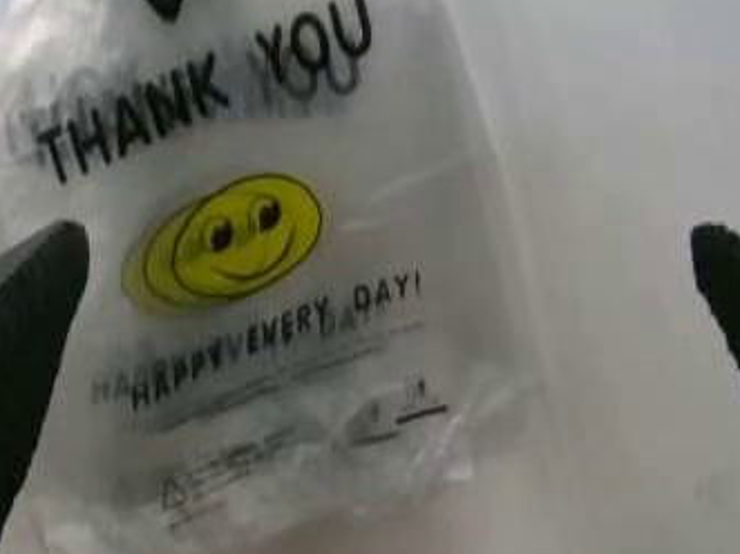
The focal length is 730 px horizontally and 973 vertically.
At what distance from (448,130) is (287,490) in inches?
8.98

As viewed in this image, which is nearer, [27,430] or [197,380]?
[27,430]

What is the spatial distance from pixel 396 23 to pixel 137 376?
0.256 metres

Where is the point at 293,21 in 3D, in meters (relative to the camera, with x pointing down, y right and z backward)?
(-0.122, -0.049, -0.454)

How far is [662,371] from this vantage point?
53.5 centimetres

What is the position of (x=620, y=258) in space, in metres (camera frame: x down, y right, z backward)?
(-0.011, 0.170, -0.512)

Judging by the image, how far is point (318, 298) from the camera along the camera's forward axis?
0.514 metres

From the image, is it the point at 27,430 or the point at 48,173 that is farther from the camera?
the point at 48,173

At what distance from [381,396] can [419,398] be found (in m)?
0.027

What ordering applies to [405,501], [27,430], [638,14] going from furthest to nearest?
[405,501] > [638,14] > [27,430]

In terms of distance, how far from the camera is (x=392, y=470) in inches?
21.23

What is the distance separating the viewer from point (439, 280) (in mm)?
497

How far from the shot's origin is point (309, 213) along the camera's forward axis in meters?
0.497

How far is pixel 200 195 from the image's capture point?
492mm

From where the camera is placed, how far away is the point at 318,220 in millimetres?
498

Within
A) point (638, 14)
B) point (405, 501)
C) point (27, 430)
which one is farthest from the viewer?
point (405, 501)

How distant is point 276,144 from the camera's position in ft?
1.601

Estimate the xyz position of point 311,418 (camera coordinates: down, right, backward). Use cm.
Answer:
(7.6, -4.4, -53.0)

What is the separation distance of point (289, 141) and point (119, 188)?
0.385ft

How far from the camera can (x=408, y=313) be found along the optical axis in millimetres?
509

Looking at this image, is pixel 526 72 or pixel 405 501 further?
pixel 405 501

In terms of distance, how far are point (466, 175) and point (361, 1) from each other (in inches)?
4.16

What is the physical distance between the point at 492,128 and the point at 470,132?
0.041 metres
